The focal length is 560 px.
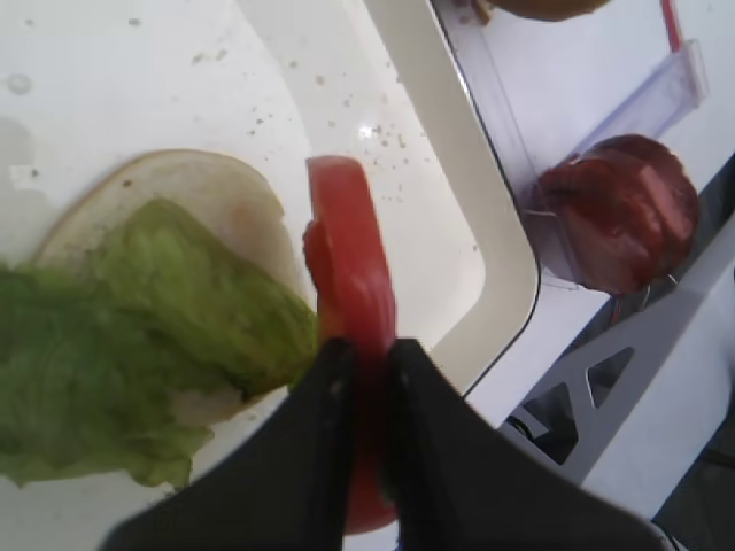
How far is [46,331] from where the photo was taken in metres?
0.151

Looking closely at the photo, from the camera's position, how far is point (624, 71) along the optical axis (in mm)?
306

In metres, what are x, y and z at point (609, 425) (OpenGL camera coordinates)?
(0.178, -0.130, -0.420)

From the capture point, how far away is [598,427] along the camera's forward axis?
1.400 feet

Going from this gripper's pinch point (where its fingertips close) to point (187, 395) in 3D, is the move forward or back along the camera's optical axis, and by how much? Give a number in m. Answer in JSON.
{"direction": "forward", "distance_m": 0.054}

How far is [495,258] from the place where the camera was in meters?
0.260

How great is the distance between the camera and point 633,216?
0.725 feet

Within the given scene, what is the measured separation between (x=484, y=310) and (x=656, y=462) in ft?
0.901

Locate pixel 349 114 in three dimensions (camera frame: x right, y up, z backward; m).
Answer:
(-0.007, 0.051, -0.214)

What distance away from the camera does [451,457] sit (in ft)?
0.238

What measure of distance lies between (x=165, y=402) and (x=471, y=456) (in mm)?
123

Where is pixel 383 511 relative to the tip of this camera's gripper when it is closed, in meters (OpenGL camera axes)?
(0.002, -0.030, -0.004)

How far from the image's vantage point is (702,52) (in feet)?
1.130

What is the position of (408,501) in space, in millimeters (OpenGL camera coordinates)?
(6, -40, -89)

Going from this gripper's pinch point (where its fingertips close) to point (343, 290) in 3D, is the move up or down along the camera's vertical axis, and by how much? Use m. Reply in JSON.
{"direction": "up", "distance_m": 0.020}

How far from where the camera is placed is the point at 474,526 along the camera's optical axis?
5.5 centimetres

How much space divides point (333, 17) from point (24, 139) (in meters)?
0.109

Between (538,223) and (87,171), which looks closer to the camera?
(87,171)

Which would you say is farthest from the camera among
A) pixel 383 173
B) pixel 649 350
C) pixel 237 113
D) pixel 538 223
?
pixel 649 350

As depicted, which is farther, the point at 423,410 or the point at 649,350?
the point at 649,350

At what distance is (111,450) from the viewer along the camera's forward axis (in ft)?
0.550

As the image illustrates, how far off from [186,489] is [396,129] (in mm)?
181

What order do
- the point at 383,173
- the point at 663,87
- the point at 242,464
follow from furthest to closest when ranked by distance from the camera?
the point at 663,87 → the point at 383,173 → the point at 242,464

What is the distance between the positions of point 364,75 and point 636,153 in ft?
0.381

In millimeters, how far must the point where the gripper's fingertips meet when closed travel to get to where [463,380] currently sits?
129

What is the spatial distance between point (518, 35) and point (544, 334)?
6.00 inches

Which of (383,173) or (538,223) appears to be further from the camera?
(538,223)
